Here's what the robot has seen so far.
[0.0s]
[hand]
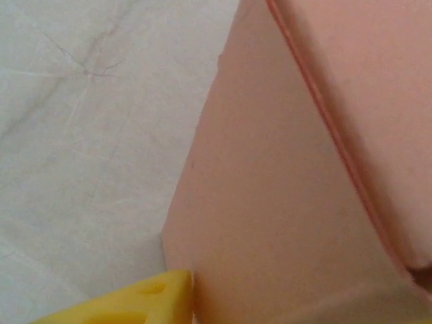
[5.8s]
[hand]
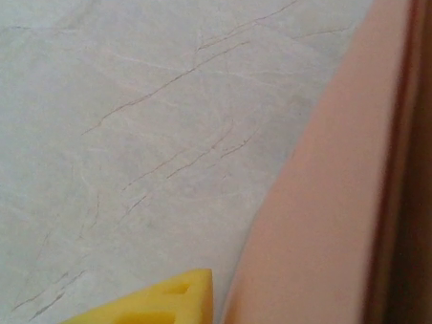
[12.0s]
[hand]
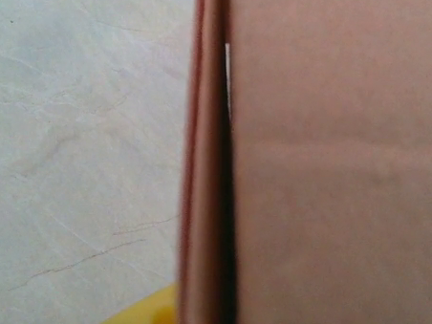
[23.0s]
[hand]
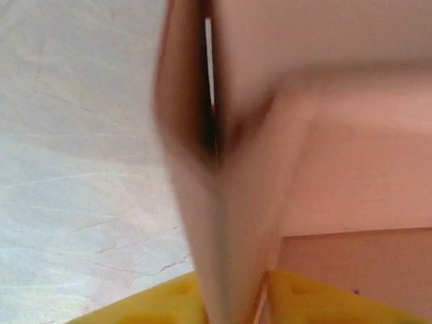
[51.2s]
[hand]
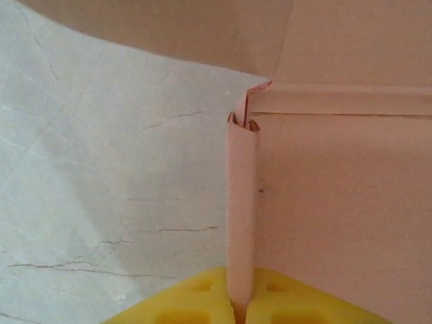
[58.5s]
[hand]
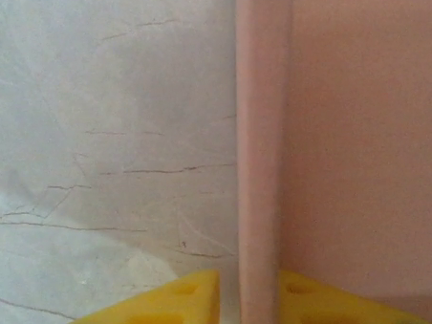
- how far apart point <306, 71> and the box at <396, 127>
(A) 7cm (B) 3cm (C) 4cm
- (B)
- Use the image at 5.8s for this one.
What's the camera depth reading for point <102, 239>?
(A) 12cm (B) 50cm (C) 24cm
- (A)
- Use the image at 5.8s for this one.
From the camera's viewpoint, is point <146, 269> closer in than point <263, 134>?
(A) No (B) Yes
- (B)
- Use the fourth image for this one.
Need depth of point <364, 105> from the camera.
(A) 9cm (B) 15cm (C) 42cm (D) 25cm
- (A)
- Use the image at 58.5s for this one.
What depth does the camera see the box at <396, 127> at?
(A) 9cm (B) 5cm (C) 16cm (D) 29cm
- (A)
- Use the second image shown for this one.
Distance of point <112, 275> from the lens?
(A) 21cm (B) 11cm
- (B)
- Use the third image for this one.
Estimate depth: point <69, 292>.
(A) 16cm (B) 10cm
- (A)
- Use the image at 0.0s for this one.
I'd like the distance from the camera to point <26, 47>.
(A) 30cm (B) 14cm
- (B)
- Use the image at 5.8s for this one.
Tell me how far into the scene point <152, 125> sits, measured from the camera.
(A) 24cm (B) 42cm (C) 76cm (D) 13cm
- (D)
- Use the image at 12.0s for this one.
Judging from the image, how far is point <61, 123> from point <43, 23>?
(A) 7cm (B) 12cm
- (A)
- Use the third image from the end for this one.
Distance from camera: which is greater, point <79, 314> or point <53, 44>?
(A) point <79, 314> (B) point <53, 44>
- (A)
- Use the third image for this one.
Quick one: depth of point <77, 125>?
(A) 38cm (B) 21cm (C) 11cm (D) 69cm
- (B)
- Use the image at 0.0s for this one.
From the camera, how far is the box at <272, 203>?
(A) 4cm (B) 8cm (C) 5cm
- (C)
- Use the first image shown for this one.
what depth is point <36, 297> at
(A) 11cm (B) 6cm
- (A)
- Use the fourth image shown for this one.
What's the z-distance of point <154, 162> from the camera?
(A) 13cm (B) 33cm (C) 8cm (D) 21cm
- (A)
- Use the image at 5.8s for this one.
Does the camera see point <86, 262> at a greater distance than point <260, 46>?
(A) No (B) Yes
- (A)
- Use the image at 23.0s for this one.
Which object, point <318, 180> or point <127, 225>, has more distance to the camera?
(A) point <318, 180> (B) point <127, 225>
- (B)
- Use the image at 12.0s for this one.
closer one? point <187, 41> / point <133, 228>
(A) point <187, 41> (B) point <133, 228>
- (B)
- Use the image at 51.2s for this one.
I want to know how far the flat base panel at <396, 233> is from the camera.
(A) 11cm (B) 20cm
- (A)
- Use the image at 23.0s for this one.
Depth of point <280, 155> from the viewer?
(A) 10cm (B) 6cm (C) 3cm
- (A)
